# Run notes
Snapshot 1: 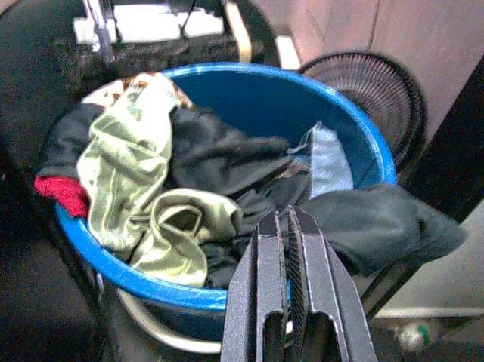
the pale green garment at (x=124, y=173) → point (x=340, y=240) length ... 20 cm.
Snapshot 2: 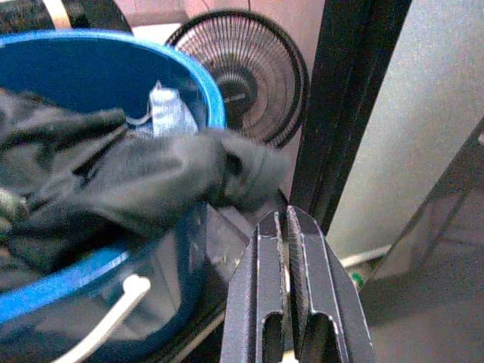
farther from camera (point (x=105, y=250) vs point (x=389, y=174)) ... Point (x=389, y=174).
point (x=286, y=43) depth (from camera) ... 64 cm.
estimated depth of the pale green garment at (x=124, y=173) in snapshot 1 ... 28 cm.
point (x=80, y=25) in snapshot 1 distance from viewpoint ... 40 cm.
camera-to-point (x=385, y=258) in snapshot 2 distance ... 62 cm.
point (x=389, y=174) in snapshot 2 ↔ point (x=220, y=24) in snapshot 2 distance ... 48 cm.
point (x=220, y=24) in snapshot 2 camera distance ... 64 cm.
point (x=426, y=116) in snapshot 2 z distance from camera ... 56 cm.
